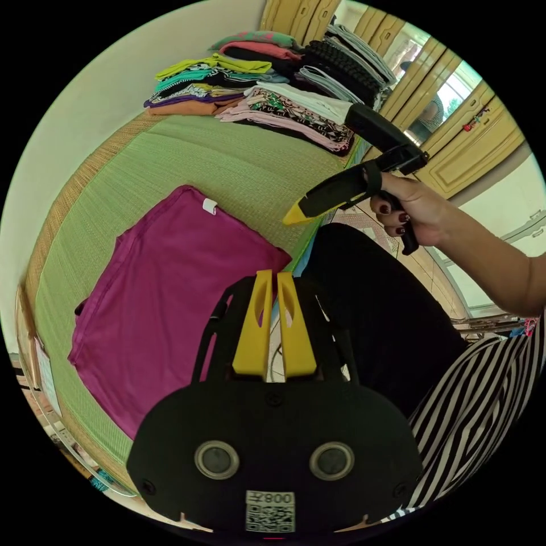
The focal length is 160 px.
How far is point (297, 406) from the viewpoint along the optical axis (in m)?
0.04

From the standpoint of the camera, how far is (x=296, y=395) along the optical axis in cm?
4.8

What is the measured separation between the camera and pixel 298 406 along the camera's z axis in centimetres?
4.4
